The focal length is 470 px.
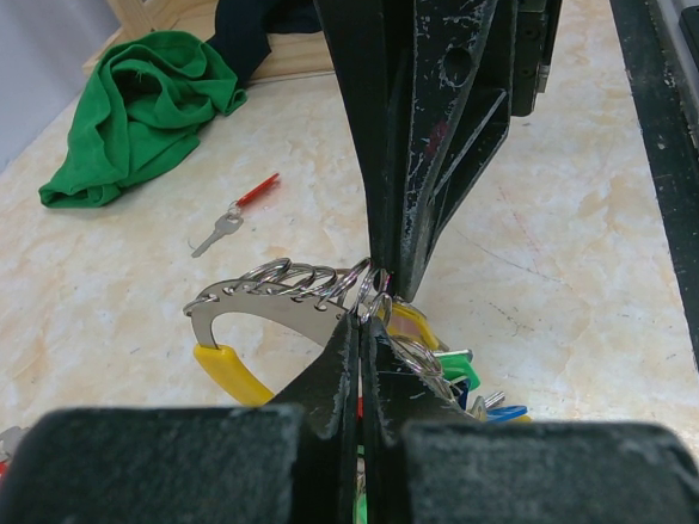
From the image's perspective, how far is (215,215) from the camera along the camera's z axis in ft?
1.39

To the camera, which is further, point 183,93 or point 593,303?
point 183,93

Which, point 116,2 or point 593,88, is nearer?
point 593,88

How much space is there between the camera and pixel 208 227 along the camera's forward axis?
16.37 inches

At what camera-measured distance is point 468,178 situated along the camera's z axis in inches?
6.77

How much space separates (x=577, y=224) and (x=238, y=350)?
0.819 ft

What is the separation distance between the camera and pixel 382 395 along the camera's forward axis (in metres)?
0.09

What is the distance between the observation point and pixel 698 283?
0.28 m

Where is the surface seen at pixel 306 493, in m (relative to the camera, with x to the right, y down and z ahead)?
(-0.004, 0.023, 0.045)

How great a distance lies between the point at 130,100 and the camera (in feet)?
1.56

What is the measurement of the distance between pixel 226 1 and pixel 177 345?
15.29 inches

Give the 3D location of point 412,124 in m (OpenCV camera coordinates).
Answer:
(0.018, -0.038, 0.130)

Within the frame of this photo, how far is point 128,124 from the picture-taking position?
0.47 meters

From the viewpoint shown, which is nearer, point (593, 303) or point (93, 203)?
point (593, 303)

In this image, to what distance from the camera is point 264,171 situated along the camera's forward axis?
448 millimetres

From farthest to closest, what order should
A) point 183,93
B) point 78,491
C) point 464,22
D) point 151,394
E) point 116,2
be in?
point 116,2, point 183,93, point 151,394, point 464,22, point 78,491

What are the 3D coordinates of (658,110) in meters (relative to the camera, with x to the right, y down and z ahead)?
(0.260, -0.128, 0.385)

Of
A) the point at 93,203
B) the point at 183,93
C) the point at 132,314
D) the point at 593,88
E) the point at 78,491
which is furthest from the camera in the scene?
the point at 183,93

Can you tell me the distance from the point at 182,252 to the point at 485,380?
273 millimetres

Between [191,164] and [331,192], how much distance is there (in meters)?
0.18

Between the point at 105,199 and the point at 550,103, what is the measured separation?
431 mm

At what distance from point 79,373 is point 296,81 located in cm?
38.0

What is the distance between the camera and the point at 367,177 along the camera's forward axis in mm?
144
